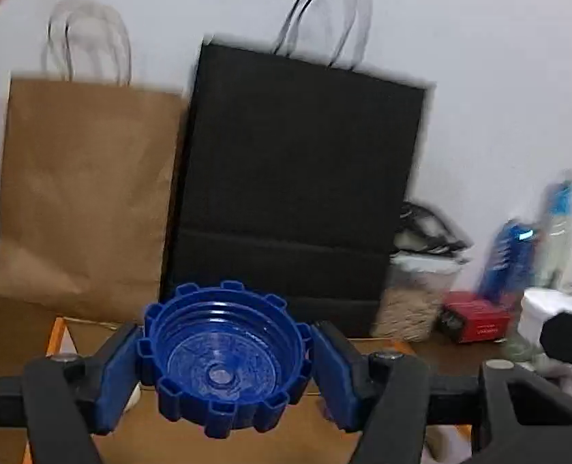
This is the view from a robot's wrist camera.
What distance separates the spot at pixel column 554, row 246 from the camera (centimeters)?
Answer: That's 75.2 centimeters.
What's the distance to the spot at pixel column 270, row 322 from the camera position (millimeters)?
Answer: Maybe 151 millimeters.
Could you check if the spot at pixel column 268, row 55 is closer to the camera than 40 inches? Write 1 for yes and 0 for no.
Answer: 1
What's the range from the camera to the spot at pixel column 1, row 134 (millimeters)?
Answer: I'd estimate 539 millimeters.
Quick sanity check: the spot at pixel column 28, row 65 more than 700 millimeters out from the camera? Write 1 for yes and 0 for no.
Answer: 0
